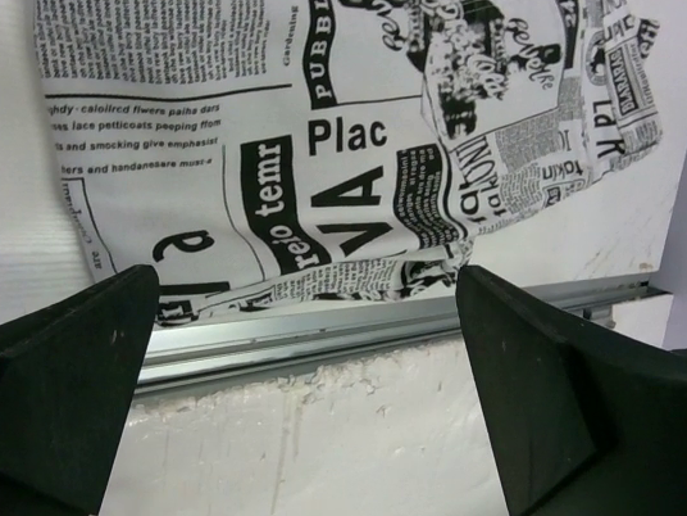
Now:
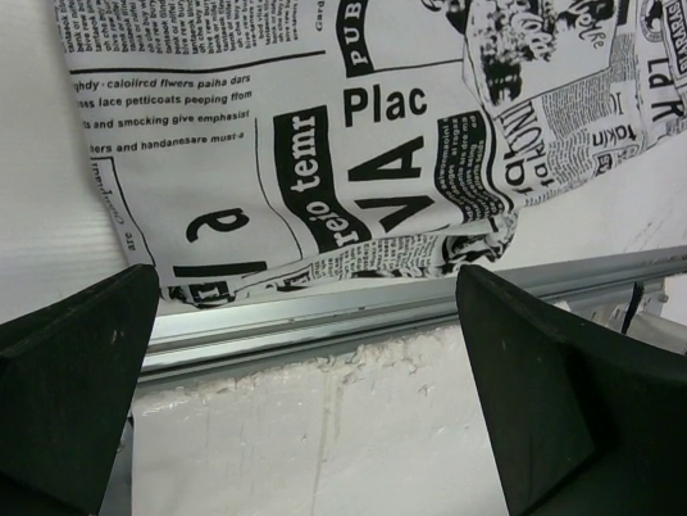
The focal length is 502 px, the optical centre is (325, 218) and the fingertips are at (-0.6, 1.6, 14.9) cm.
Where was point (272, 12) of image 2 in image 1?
[242, 47]
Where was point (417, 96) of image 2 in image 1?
[377, 129]
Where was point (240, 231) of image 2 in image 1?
[205, 252]
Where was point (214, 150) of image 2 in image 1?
[182, 174]
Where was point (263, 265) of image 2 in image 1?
[226, 285]
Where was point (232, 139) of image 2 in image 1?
[200, 164]
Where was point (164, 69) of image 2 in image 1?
[137, 97]
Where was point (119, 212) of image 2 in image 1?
[87, 231]
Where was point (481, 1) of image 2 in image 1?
[439, 43]
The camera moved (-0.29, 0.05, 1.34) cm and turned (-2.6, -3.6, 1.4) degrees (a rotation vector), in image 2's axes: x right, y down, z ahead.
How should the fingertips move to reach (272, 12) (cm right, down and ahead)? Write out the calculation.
In image 1: (242, 47)
Lens distortion: small
Corrected for the turn = (242, 47) rotated by (2.6, 3.6, -1.4) degrees = (269, 25)
Parallax in y = 25 - 12 = 13 px
Pixels from centre = 25 - 218 = -193 px
Depth = (focal length * move down - pixels from centre * move ahead) / parallax = (502 * 0.05 - (-193) * 1.34) / 13 = (25.1 - (-258.62)) / 13 = 283.72 / 13 = 21.8 cm
Right of the camera = (x - centre x) * depth / focal length = (272 - 325) * 21.8 / 502 = -2.3 cm
Down from the camera = (y - centre y) * depth / focal length = (12 - 218) * 21.8 / 502 = -8.9 cm
Offset = (right, down, depth) - fingertips = (-2.3, -8.9, 21.8) - (-0.6, 1.6, 14.9) = (-1.7, -10.5, 6.9) cm
Between the fingers? no
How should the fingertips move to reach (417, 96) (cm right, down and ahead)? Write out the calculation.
In image 1: (377, 129)
Lens distortion: small, but the point shifts too little to triangulate reliably
Depth ≈ 28.0 cm
Right of the camera = (x - centre x) * depth / focal length = (417 - 325) * 28.0 / 502 = 5.1 cm
Down from the camera = (y - centre y) * depth / focal length = (96 - 218) * 28.0 / 502 = -6.8 cm
Offset = (right, down, depth) - fingertips = (5.1, -6.8, 28.0) - (-0.6, 1.6, 14.9) = (5.7, -8.4, 13.1) cm
Between the fingers? no
